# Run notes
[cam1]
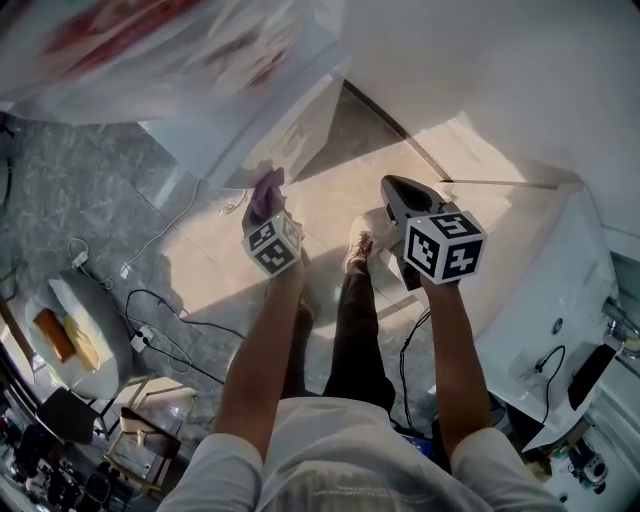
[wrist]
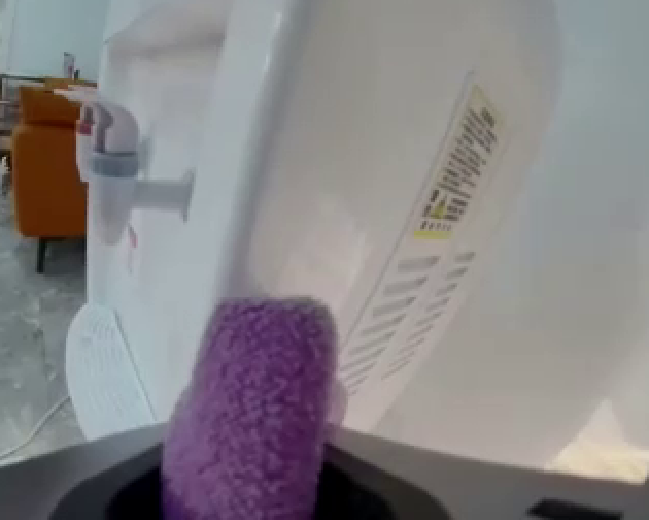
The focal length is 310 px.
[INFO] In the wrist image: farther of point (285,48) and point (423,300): Point (423,300)
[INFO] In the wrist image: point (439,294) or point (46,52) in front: Point (439,294)
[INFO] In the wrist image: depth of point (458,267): 23.3 cm
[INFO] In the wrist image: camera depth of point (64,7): 156.0 cm
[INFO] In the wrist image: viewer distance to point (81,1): 162.3 cm
